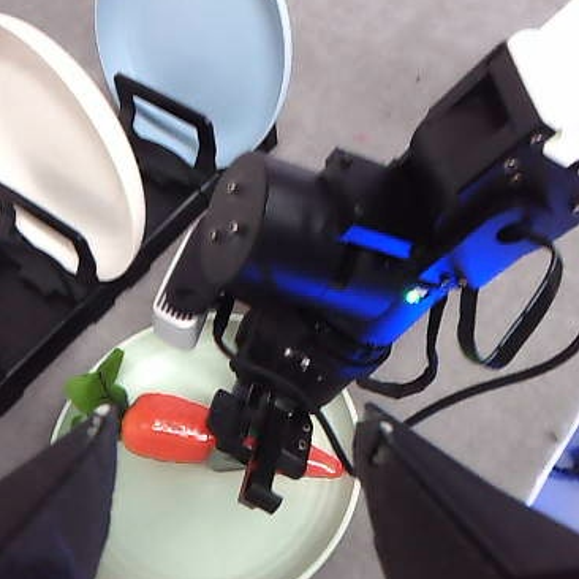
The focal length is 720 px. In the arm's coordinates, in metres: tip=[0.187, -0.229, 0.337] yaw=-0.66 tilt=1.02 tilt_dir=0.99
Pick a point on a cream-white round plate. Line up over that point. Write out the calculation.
Cream-white round plate: pixel (30, 127)
Where the gripper would land: below the image
Offset right in the image ≈ -0.178 m
Offset up in the image ≈ 0.349 m
Image right, in the arm's axes = (cos(yaw), sin(yaw)) = (cos(-0.66), sin(-0.66)) = (0.790, -0.613)
Image up, in the arm's axes = (-sin(yaw), cos(yaw)) = (0.613, 0.790)
Move = offset right * image right + offset up * image up = -0.178 * (0.790, -0.613) + 0.349 * (0.613, 0.790) = (0.073, 0.385) m
New position = tip + move = (0.187, -0.229) + (0.073, 0.385) = (0.260, 0.156) m
Distance to move = sqrt(0.073^2 + 0.385^2) = 0.392 m
Lined up already (within 0.02 m)? 0.392 >= 0.02, so no
